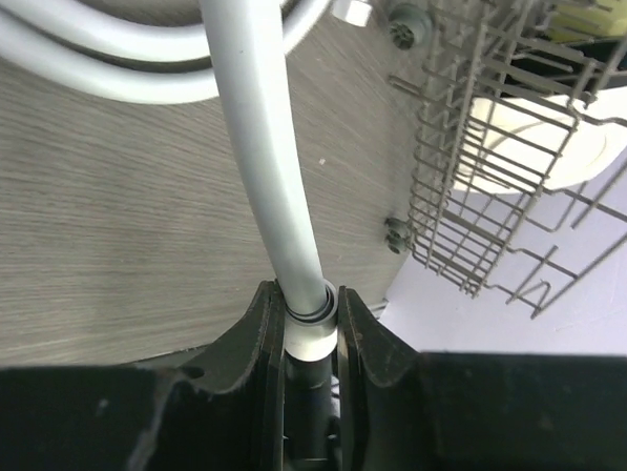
Q1. Depth check: which is nearer the camera, the surface at (399, 132) or the surface at (561, 258)?
A1. the surface at (399, 132)

Q2. What's the camera's distance to the surface at (340, 252)?
A2. roughly 520 mm

Q3. Does the gap between the lens and the surface at (333, 46) exceed 500 mm?
A3. no

